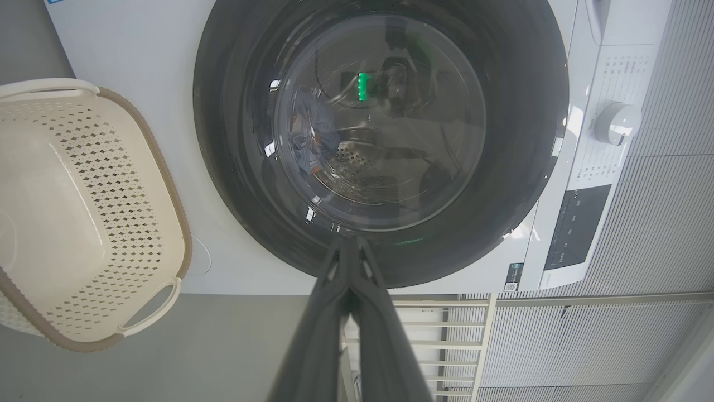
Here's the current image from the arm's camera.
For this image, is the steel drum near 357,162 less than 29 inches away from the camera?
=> Yes.
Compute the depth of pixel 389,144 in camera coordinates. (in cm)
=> About 39.1 centimeters.
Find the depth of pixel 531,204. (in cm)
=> About 35.0 centimeters.
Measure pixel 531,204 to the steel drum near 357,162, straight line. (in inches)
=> About 9.5 inches.
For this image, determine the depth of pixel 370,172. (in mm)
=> About 411 millimeters.
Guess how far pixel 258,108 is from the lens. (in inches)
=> About 13.7 inches.
